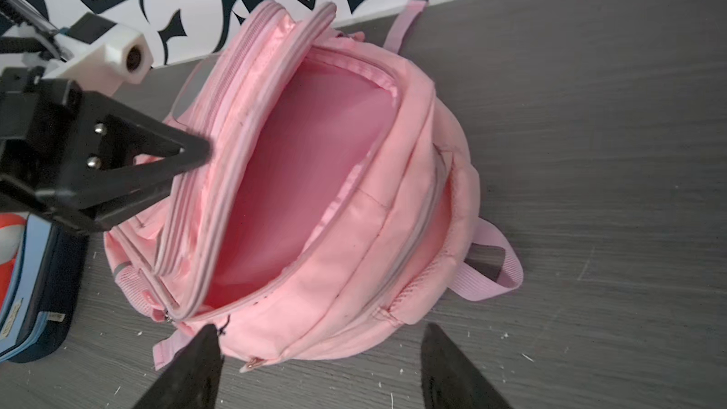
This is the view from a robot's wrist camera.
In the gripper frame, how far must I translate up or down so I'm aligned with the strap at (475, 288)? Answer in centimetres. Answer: Down 11.7 cm
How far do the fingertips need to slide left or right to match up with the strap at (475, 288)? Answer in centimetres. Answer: Right 12.8 cm
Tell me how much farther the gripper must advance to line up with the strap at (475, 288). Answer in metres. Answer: 0.121 m
